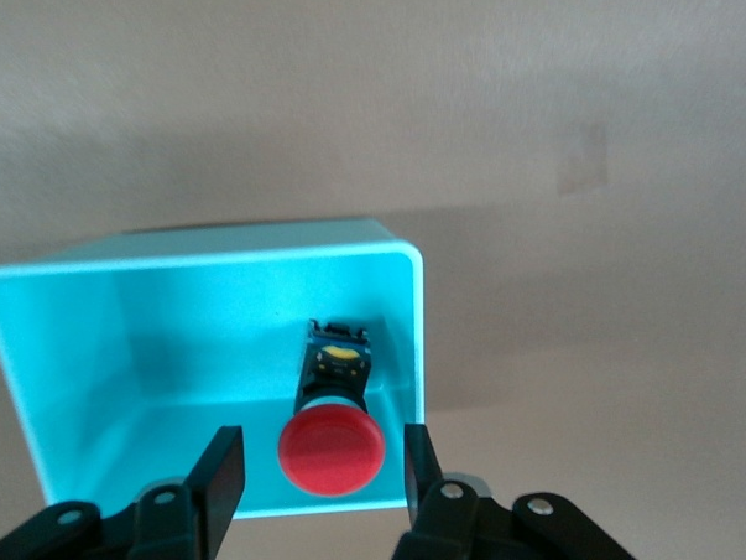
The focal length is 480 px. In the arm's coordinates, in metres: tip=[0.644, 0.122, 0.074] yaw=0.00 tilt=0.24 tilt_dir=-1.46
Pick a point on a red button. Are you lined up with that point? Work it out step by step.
Red button: pixel (332, 445)
Going straight down, the gripper lands at: (324, 446)
Error right in the picture ≈ 0.003 m
Error up in the picture ≈ 0.000 m
Picture right, in the arm's axes = (cos(yaw), sin(yaw)) = (cos(0.00), sin(0.00)) = (1.000, 0.000)
Picture up, in the arm's axes = (-sin(yaw), cos(yaw)) = (0.000, 1.000)
Move = error right × picture right + error up × picture up = 0.003 × (1.000, 0.000) + 0.000 × (0.000, 1.000) = (0.003, 0.000) m
Goal = tip + move = (0.644, 0.122) + (0.003, 0.000) = (0.647, 0.122) m
Length of the move = √(0.003² + 0.000²) = 0.003 m
Lined up (within 0.02 m)? 0.003 < 0.02, so yes
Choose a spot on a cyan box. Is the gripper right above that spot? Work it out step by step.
Cyan box: pixel (142, 342)
Going straight down, the gripper lands at: (324, 446)
Error right in the picture ≈ -0.089 m
Error up in the picture ≈ 0.005 m
Picture right, in the arm's axes = (cos(yaw), sin(yaw)) = (cos(0.00), sin(0.00)) = (1.000, 0.000)
Picture up, in the arm's axes = (-sin(yaw), cos(yaw)) = (0.000, 1.000)
Move = error right × picture right + error up × picture up = -0.089 × (1.000, 0.000) + 0.005 × (0.000, 1.000) = (-0.089, 0.005) m
Goal = tip + move = (0.644, 0.122) + (-0.089, 0.005) = (0.555, 0.127) m
Length of the move = √((-0.089)² + 0.005²) = 0.089 m
Lined up (within 0.02 m)? 0.089 ≥ 0.02, so no
